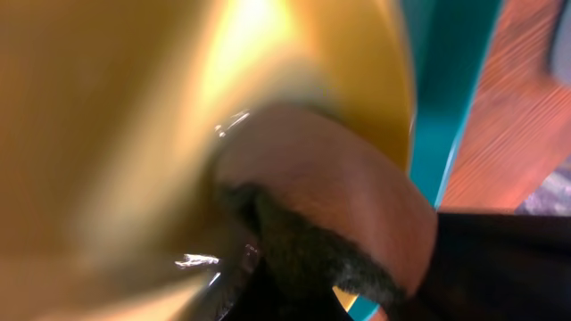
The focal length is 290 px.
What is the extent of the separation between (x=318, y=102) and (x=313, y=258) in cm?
4.3

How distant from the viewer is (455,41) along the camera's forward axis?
9.8 centimetres

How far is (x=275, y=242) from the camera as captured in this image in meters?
0.068

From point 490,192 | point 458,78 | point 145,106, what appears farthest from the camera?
point 490,192

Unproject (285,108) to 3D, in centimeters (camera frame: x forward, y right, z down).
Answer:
(7.7, 0.0, -1.4)

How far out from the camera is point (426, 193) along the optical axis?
5.50 inches

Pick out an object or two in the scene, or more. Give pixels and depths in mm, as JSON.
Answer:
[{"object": "pinkish sponge", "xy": [331, 186], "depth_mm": 71}]

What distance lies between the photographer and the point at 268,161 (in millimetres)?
72

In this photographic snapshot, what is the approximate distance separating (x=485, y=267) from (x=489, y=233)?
1.2 cm

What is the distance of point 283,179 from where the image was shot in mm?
71

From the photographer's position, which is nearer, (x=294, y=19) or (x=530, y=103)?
(x=294, y=19)

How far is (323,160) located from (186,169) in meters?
0.033

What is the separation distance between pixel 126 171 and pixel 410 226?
6.8 cm

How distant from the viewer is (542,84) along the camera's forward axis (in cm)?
21.4

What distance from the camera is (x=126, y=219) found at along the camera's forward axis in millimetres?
65

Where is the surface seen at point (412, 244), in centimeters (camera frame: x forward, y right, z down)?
(7.3, 3.2, 2.1)

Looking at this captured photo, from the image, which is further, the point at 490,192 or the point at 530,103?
the point at 490,192

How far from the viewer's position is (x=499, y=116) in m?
0.193
